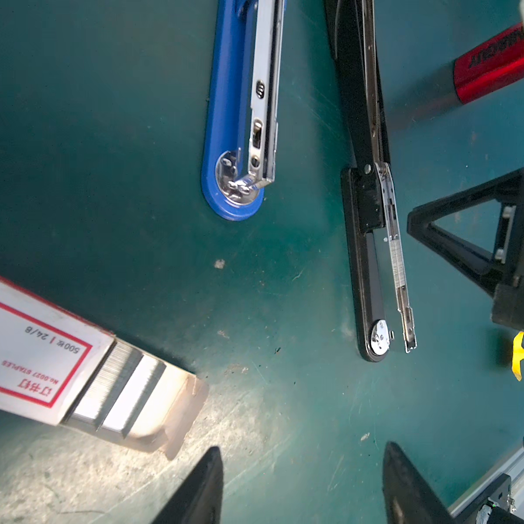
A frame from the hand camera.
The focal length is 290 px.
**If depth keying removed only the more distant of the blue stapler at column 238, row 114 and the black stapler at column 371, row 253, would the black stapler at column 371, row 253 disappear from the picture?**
yes

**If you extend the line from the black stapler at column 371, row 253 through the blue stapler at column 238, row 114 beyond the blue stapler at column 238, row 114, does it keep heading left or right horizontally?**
left

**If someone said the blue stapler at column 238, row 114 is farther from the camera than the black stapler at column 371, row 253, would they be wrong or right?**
wrong

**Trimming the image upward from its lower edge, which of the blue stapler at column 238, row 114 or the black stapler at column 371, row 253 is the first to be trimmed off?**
the black stapler

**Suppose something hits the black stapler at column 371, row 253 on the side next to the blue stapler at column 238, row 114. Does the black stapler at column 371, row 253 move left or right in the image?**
right

